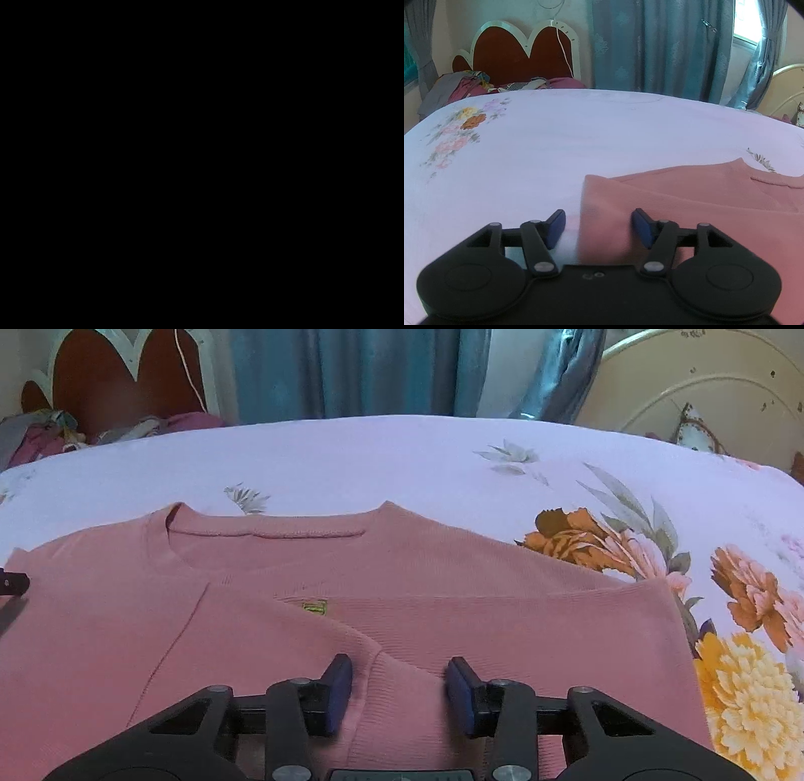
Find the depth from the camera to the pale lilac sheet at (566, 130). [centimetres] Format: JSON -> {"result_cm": 25.9}
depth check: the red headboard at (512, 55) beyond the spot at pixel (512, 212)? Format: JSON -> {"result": true}
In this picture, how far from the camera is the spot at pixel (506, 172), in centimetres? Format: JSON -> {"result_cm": 20.1}
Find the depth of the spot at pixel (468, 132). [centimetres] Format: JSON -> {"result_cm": 27.7}
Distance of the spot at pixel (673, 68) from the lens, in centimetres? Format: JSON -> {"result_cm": 93.2}
